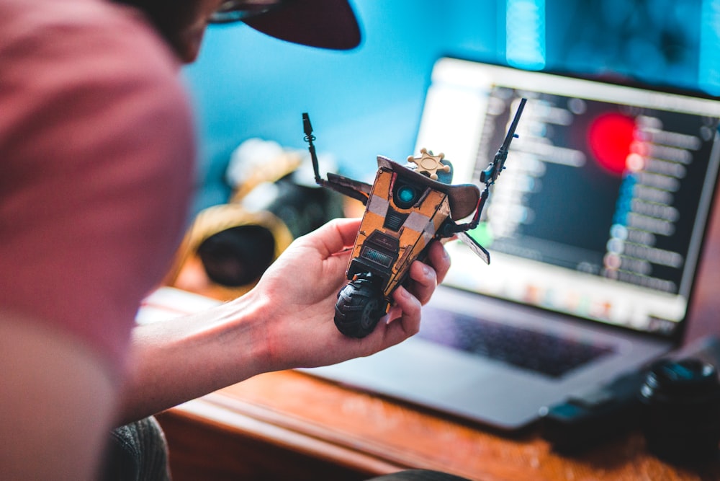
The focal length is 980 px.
Tell me the distance between the camera and the laptop keyboard. [cm] Return JSON.

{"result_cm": 101.6}

